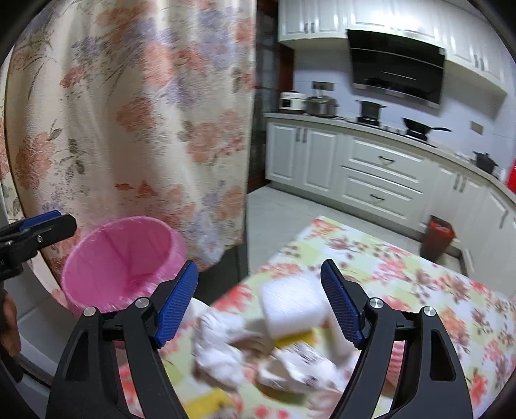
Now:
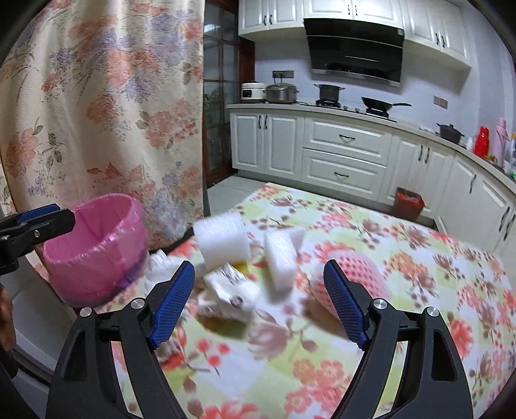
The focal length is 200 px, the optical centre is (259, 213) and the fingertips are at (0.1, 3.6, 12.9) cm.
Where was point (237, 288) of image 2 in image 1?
[312, 368]
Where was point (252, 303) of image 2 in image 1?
[323, 380]
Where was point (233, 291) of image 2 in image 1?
[307, 371]
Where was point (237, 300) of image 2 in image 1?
[311, 380]
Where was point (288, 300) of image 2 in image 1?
[348, 365]
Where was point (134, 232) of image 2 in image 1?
[174, 268]
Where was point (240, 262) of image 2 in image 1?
[308, 330]
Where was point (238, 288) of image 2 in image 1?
[313, 368]
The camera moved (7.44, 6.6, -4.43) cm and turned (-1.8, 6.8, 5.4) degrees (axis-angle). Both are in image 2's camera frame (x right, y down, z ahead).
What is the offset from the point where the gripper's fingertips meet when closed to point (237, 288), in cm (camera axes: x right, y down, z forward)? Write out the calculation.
Same point in image 1: (312, 368)
Lens distortion: too large to triangulate
Estimated depth ≈ 20.7 cm
Right of the camera ≈ -2.4 cm
Down from the camera ≈ 8.3 cm
Offset = (right, down, depth) − fingertips = (-2.4, 8.3, 20.7) − (0.1, 3.6, 12.9) = (-2.5, 4.7, 7.8) cm
Between the fingers? no
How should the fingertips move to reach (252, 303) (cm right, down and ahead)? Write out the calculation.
Same point in image 1: (323, 380)
Lens distortion: too large to triangulate
Estimated depth ≈ 19.7 cm
Right of the camera ≈ -0.8 cm
Down from the camera ≈ 9.6 cm
Offset = (right, down, depth) − fingertips = (-0.8, 9.6, 19.7) − (0.1, 3.6, 12.9) = (-0.9, 6.0, 6.8) cm
Between the fingers? no
